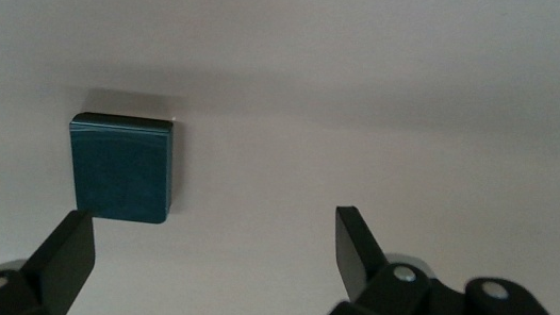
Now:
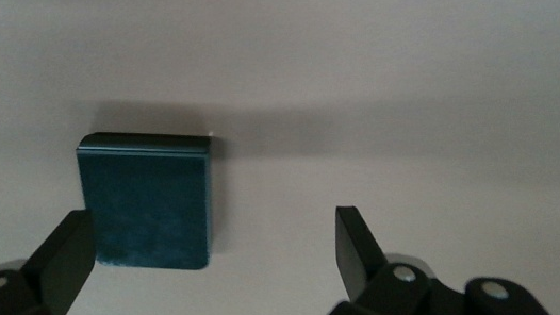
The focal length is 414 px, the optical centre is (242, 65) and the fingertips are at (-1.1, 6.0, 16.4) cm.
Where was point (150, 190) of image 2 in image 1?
[124, 158]
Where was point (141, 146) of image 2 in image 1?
[120, 124]
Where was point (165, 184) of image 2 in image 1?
[136, 154]
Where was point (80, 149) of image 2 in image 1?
[73, 123]
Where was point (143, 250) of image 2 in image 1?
[115, 205]
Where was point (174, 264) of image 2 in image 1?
[138, 217]
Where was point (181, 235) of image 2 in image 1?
[146, 195]
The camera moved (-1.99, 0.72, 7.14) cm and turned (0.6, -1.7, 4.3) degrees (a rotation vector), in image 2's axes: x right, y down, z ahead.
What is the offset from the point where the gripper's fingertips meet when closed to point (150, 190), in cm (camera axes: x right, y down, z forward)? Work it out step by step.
Match in image 1: (124, 158)
Lens distortion: small
With the camera's turn undone = (124, 158) rotated by (-0.6, 1.7, -4.3) degrees = (144, 170)
Parallax in y = 170 - 190 = -20 px
Pixels from centre = 170 - 65 = 105 px
Depth = (focal length * move down - pixels from centre * move ahead) / parallax = (414 * 0.72 - 105 * 7.14) / (-20) = (298.08 - 749.7) / (-20) = -451.62 / (-20) = 22.6 cm
Right of the camera = (x - centre x) * depth / focal length = (150 - 242) * 22.6 / 414 = -5.0 cm
Down from the camera = (y - centre y) * depth / focal length = (190 - 65) * 22.6 / 414 = 6.8 cm
Offset = (right, down, depth) - fingertips = (-5.0, 6.8, 22.6) - (-1.1, 6.0, 16.4) = (-3.9, 0.8, 6.2) cm
Would closing now pinch that exact spot? no
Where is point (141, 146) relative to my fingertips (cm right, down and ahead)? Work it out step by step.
Match in image 1: (120, 124)
Lens distortion: small
With the camera's turn undone = (120, 124) rotated by (-0.6, 1.7, -4.3) degrees = (138, 136)
Parallax in y = 136 - 146 = -10 px
Pixels from centre = 136 - 65 = 71 px
Depth = (focal length * move down - pixels from centre * move ahead) / parallax = (414 * 0.72 - 71 * 7.14) / (-10) = (298.08 - 506.94) / (-10) = -208.86 / (-10) = 20.9 cm
Right of the camera = (x - centre x) * depth / focal length = (141 - 242) * 20.9 / 414 = -5.1 cm
Down from the camera = (y - centre y) * depth / focal length = (146 - 65) * 20.9 / 414 = 4.1 cm
Offset = (right, down, depth) - fingertips = (-5.1, 4.1, 20.9) - (-1.1, 6.0, 16.4) = (-4.0, -1.9, 4.5) cm
Would closing now pinch that exact spot? no
